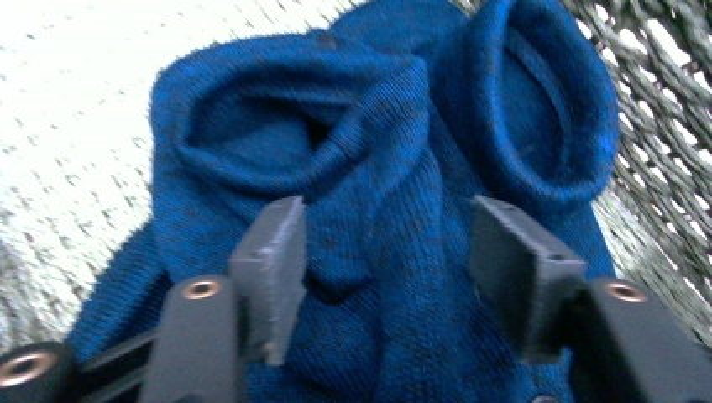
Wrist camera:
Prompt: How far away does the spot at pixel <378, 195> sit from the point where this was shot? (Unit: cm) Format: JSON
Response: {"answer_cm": 11.4}

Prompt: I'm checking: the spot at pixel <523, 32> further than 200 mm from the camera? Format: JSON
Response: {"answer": false}

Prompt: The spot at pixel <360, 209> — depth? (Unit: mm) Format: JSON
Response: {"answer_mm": 121}

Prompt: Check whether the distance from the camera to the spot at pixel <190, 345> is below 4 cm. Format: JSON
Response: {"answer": false}

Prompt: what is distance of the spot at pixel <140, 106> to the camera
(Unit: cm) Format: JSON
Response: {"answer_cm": 18.0}

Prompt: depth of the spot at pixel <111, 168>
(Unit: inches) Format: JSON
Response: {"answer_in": 6.8}

